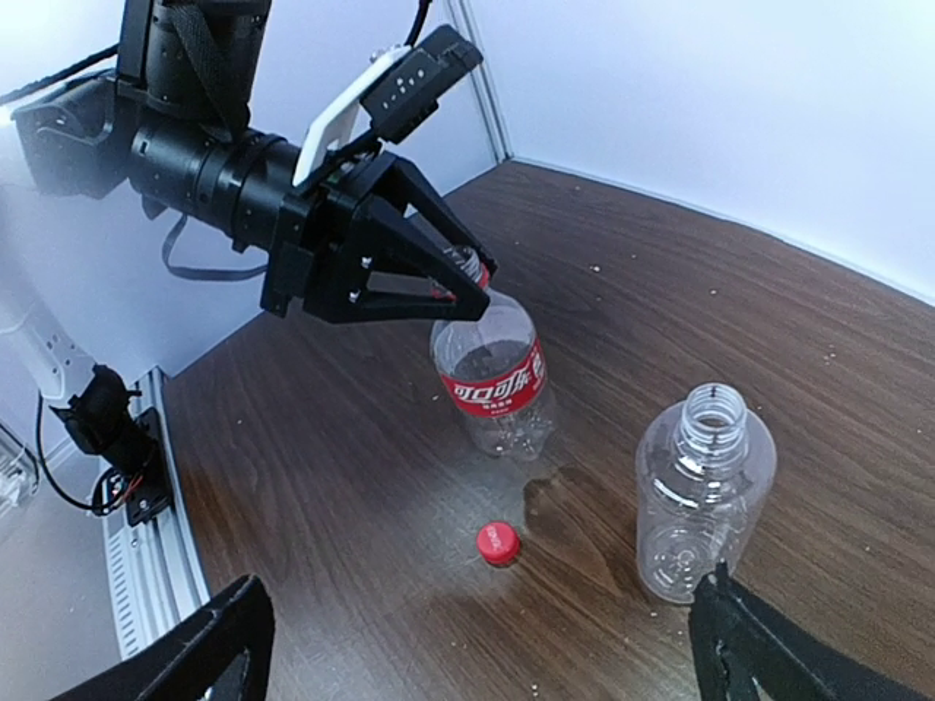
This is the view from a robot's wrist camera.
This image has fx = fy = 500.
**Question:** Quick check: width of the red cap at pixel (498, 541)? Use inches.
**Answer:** about 1.2 inches

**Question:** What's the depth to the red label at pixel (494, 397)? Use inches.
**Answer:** about 11.0 inches

